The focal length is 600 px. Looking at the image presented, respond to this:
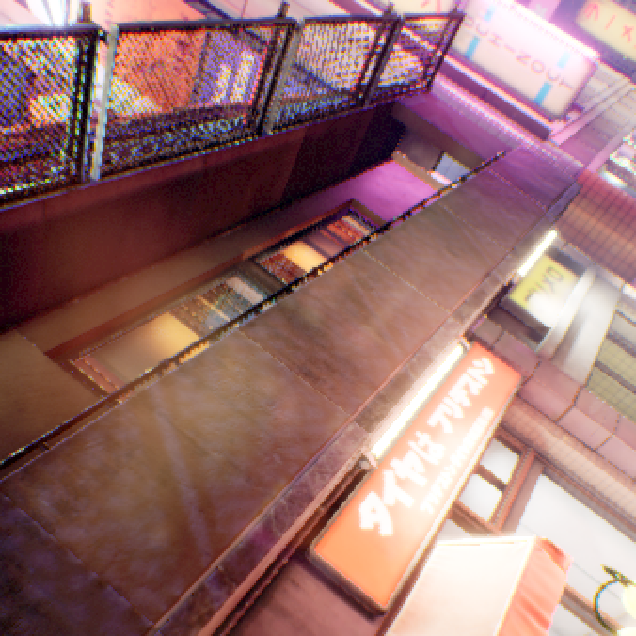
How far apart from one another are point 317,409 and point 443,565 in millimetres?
1792

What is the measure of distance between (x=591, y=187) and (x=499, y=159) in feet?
17.0

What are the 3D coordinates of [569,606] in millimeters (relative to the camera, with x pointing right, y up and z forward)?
(2628, -3015, 5846)

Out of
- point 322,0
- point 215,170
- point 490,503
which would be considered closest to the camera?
point 215,170

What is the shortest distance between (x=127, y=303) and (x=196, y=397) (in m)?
2.73

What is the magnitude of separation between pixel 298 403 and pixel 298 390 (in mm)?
128

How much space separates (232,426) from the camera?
3700 mm

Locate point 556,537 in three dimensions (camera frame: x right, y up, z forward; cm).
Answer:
(338, -312, 810)

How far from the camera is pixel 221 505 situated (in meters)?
3.23

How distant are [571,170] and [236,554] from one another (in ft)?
44.7

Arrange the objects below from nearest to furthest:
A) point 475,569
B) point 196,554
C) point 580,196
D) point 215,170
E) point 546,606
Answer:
point 196,554, point 546,606, point 475,569, point 215,170, point 580,196

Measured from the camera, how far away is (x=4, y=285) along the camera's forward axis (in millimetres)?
5030

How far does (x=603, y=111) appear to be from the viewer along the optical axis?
2010 cm

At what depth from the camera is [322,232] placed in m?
9.52

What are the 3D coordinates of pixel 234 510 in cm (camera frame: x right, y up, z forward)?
(-47, -109, 323)

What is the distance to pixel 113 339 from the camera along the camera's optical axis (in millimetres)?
5978

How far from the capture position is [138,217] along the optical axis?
608cm

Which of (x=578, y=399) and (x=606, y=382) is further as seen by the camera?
(x=606, y=382)

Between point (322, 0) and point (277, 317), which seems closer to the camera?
point (277, 317)

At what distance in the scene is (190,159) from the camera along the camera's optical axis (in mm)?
6289

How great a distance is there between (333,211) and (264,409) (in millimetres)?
6020

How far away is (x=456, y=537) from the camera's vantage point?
9.01m

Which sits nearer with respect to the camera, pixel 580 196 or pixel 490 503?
pixel 490 503
